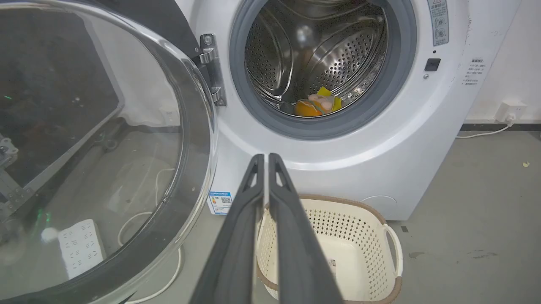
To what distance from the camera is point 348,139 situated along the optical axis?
0.48m

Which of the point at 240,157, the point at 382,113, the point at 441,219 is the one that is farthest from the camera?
the point at 441,219

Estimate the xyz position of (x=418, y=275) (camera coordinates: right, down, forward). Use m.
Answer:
(0.390, 0.334, 0.517)

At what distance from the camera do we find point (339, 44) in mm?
695

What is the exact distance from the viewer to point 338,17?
2.108 ft

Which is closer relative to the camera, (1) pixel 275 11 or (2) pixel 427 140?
(2) pixel 427 140

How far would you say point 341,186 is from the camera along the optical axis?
0.55m

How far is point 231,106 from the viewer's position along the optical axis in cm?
45.4

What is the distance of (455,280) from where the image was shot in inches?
19.58

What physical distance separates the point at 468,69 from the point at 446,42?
6.3 cm

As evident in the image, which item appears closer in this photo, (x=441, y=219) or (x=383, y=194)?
(x=383, y=194)

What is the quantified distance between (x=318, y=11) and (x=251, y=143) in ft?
1.58

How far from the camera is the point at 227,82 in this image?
424 millimetres

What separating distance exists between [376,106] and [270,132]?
0.23m

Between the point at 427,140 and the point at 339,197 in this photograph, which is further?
the point at 339,197

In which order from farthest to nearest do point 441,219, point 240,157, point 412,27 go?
point 441,219 > point 240,157 > point 412,27

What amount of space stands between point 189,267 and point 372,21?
0.91 metres

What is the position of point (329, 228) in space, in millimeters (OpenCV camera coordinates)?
(175, 235, 597)

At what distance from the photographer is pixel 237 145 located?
494 mm

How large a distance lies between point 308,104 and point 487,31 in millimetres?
424

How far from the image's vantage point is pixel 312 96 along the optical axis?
69.5cm

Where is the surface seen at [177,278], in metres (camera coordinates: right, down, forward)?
(-0.249, 0.357, 0.551)

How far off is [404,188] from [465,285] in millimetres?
284
